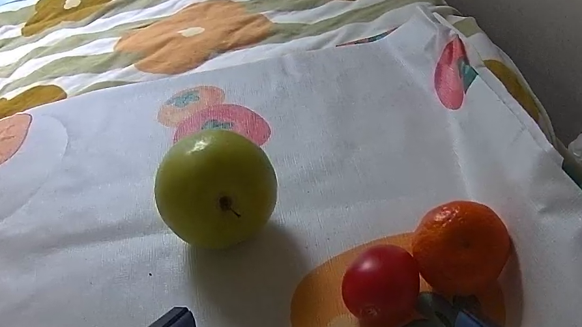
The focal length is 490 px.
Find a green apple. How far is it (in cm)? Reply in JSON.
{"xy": [215, 180], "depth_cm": 19.7}
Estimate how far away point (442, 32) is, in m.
0.32
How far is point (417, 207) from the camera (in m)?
0.24
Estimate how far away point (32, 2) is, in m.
1.05
